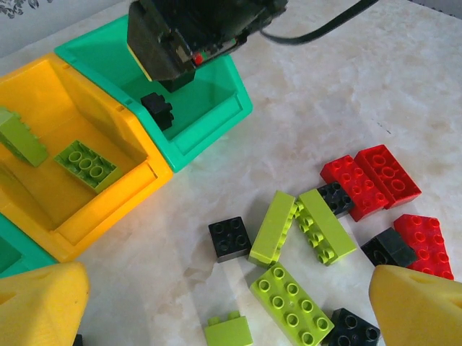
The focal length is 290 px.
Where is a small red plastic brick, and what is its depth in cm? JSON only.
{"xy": [343, 171], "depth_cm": 29.0}
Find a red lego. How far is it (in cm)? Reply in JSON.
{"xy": [377, 162], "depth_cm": 30.3}
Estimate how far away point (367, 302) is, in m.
0.243
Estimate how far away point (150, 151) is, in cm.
25.7
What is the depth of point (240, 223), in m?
0.256
